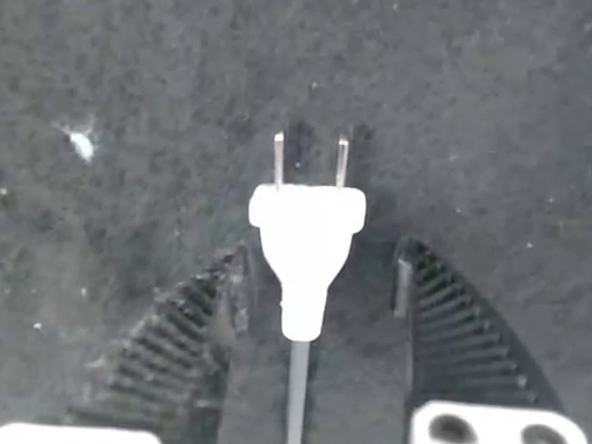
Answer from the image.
Between the point at x=452, y=290 and the white two-prong plug at x=307, y=234, how far is it?
A) 79 mm
B) 19 mm
C) 49 mm
D) 30 mm
D

What distance is the white two-prong plug at x=307, y=234 from the camera at?
A) 28 mm
B) 107 mm
C) 55 mm
D) 208 mm
B

If you stretched a string from the point at x=478, y=173 straight to the point at x=252, y=85, how long would it be?
A) 52 mm
B) 28 mm
C) 98 mm
D) 183 mm
A

From where this photo was taken, how far away is the point at x=107, y=201?
A) 119 mm
B) 452 mm
C) 231 mm
A

What's the z-distance of the point at x=90, y=58 from the camera?
A) 104 mm
B) 223 mm
A

Taking 40 mm as the threshold, is the point at x=118, y=364 beyond it from the camera?
A) Yes
B) No
A

Need depth of the point at x=452, y=290 from the camera.
A) 15 mm
B) 106 mm
C) 29 mm
D) 55 mm
B

